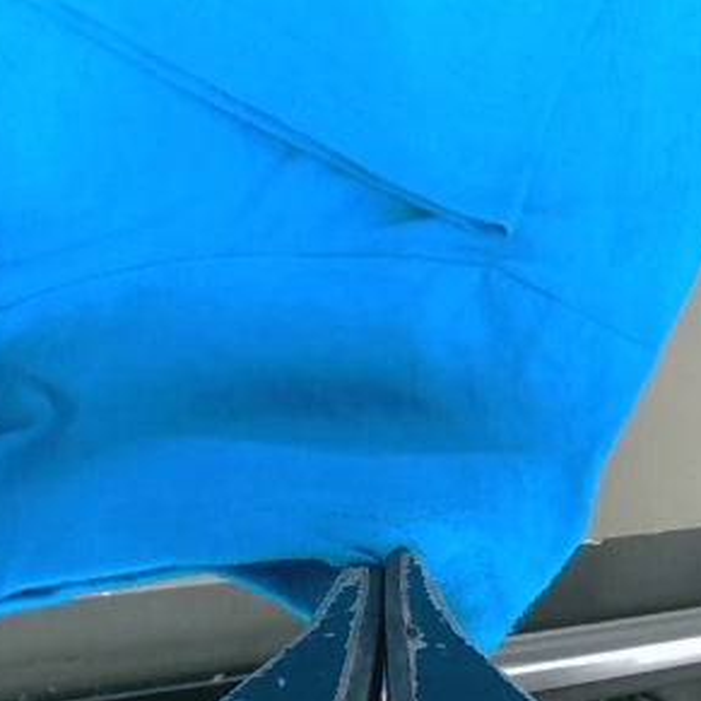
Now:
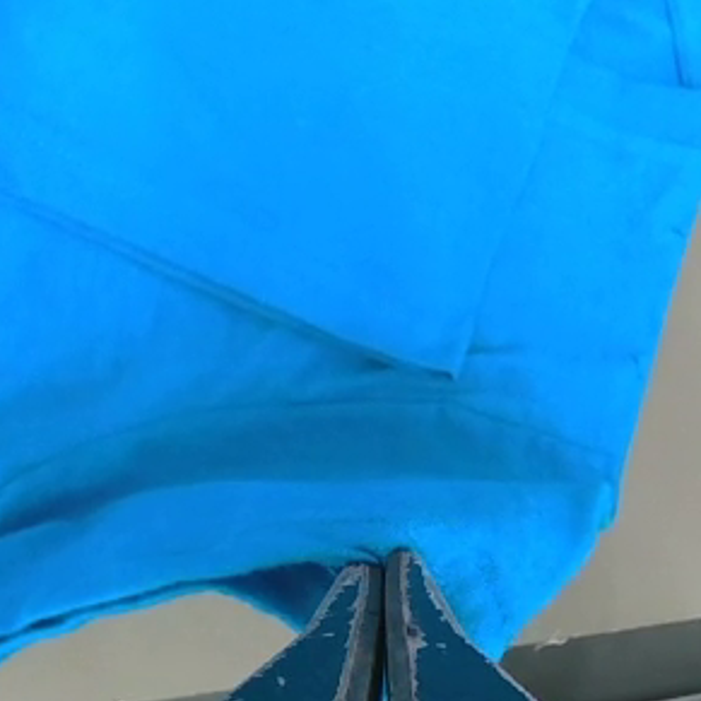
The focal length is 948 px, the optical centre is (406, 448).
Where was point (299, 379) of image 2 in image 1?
[325, 223]
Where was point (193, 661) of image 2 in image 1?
hidden
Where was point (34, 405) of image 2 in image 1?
[7, 235]
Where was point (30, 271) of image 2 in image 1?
[3, 64]
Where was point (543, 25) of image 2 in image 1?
out of view
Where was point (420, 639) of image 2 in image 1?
on the gripper
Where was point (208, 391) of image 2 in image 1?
[217, 230]
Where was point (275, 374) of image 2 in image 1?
[297, 215]
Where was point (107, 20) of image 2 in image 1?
out of view
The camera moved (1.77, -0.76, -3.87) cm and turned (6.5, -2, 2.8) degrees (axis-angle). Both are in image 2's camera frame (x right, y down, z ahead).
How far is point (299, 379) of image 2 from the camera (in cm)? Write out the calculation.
Match in image 1: (325, 223)
Lens distortion: small
Without the rotation = (325, 223) rotated by (-6.5, 2, -2.8) degrees = (351, 338)
Disparity in x = 351 - 299 = 52 px
Pixels from centre = 351 - 406 = -55 px
Depth = (focal length * move right - pixels from centre * move ahead) / disparity = (948 * 1.77 - (-55) * (-3.87)) / 52 = (1677.96 - 212.85) / 52 = 1465.11 / 52 = 28.2 cm
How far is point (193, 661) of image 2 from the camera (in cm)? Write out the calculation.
Match in image 1: hidden, so can't triangulate
Depth: about 28.9 cm
